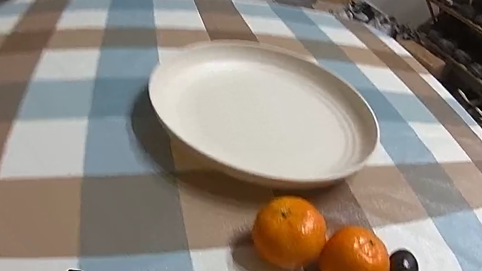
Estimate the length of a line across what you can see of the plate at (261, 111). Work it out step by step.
Physical size ~ 22.2 cm
Edge pixels: (149, 84), (377, 144)
Size in the image = sqrt((377 - 149)**2 + (144 - 84)**2) = 236 px
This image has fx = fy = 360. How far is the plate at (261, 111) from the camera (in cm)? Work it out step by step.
Depth = focal length * physical size / size in the image = 360 * 22.2 / 236 = 33.9 cm
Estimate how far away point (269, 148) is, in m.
0.32
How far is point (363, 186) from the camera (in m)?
0.31
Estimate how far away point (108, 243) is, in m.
0.22
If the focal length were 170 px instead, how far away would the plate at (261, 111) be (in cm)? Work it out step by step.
Depth = focal length * physical size / size in the image = 170 * 22.2 / 236 = 16.0 cm
